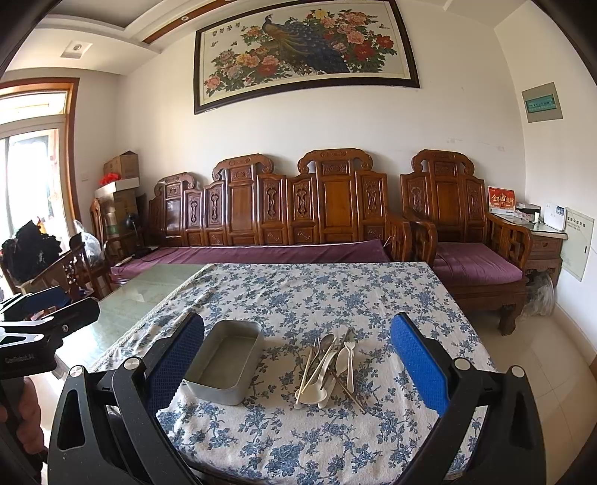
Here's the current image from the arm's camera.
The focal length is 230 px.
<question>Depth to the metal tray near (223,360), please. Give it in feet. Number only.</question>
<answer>1.5</answer>
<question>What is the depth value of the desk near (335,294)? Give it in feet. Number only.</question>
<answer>2.3</answer>
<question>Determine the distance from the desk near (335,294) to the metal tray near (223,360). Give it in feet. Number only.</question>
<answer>1.3</answer>
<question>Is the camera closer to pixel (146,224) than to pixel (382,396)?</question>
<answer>No</answer>
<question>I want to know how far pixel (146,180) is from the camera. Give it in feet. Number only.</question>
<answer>6.2</answer>
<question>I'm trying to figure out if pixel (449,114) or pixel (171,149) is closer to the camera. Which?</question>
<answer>pixel (449,114)</answer>
